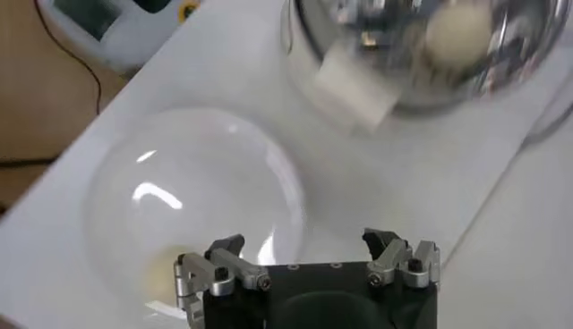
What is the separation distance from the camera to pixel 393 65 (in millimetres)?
350

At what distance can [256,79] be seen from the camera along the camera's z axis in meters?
0.47

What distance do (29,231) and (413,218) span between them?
592 millimetres

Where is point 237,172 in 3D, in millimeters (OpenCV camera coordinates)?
(-79, 3, 455)

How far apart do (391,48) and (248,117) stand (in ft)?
0.75

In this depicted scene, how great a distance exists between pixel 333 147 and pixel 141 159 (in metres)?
0.30

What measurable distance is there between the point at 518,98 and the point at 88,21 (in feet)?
3.73

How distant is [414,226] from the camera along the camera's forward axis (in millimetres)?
525

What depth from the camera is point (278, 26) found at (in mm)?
477

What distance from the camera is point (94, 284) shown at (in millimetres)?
420

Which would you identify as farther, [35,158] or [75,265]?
[35,158]

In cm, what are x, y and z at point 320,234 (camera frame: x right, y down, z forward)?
(5.3, 10.7, 49.1)

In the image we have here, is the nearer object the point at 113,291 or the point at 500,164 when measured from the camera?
the point at 113,291

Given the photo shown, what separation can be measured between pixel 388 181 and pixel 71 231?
49.7cm

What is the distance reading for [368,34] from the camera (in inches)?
13.47

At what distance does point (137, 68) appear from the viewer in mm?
948

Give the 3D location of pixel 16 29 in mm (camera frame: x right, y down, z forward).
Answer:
(-971, -499, 1043)

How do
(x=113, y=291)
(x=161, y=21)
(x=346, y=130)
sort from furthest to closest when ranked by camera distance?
(x=161, y=21)
(x=346, y=130)
(x=113, y=291)

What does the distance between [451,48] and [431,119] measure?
0.20 meters

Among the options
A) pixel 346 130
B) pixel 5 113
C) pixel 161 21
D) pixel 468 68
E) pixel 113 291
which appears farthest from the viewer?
pixel 5 113

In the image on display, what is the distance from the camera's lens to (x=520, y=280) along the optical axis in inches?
21.99

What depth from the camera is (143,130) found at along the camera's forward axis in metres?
0.42
